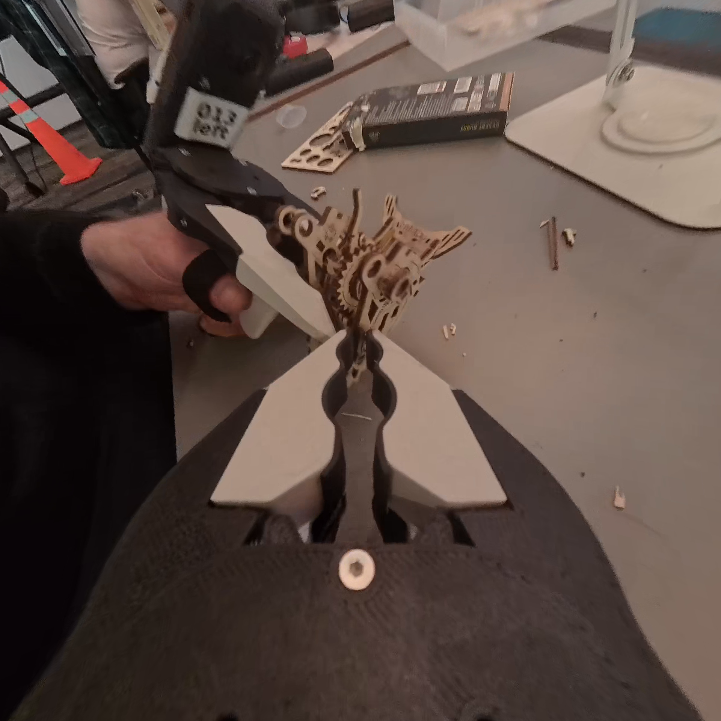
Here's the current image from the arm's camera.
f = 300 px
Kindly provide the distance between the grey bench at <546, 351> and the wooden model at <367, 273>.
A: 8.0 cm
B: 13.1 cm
B: 13.1 cm
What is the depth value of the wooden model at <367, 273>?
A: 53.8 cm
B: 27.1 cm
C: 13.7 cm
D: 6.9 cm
C: 13.7 cm
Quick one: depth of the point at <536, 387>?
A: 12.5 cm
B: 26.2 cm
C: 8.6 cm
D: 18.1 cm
D: 18.1 cm
